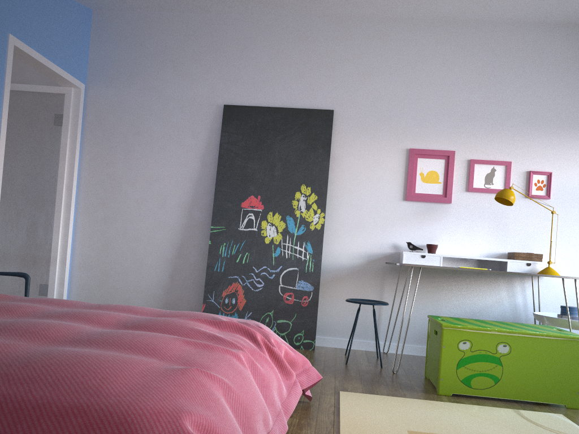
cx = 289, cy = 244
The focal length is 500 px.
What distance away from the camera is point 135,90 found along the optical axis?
14.7 ft

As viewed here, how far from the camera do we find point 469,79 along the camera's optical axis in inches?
165

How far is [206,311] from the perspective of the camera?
13.6 ft

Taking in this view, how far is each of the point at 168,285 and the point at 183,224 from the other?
1.80 ft

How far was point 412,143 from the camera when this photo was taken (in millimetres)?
4221

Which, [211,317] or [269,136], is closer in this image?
[211,317]

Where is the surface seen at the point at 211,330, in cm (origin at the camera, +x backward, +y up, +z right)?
(-186, -32, -29)

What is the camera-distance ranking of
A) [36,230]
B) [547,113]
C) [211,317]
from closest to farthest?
[211,317], [547,113], [36,230]

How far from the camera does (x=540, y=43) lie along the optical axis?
4.14 meters

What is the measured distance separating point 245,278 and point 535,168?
2553 millimetres

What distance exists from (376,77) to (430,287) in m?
1.84

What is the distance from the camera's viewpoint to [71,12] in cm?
420

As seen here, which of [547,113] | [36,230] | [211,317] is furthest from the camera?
[36,230]

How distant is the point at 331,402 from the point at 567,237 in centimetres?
267

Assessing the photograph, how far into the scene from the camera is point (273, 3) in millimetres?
3970

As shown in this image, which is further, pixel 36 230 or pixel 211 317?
pixel 36 230

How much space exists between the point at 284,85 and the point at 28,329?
3368 mm

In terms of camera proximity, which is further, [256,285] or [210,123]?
[210,123]

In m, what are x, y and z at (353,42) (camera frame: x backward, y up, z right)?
(-4.29, 1.74, 0.55)

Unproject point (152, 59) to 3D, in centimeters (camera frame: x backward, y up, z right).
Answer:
(-446, 165, -122)

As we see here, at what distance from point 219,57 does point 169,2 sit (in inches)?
22.7

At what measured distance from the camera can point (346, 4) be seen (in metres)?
3.89

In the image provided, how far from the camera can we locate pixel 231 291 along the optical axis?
4.15m
